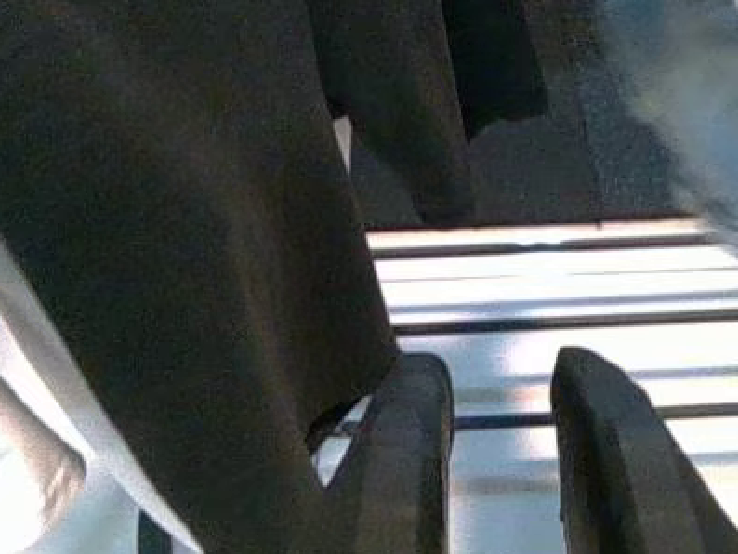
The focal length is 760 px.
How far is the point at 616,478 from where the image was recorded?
70 mm

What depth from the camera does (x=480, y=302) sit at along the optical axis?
2.985ft

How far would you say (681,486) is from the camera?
0.067m

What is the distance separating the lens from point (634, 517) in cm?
6.5

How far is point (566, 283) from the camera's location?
91.3 centimetres

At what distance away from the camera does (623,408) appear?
0.078 meters

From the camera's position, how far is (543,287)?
3.000ft

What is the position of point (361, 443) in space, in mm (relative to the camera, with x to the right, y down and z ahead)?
(-1, 17, 78)

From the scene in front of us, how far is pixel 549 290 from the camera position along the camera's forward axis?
91.0 cm

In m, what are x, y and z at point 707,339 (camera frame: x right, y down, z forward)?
(0.397, 0.073, 0.851)

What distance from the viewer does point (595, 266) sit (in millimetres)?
923
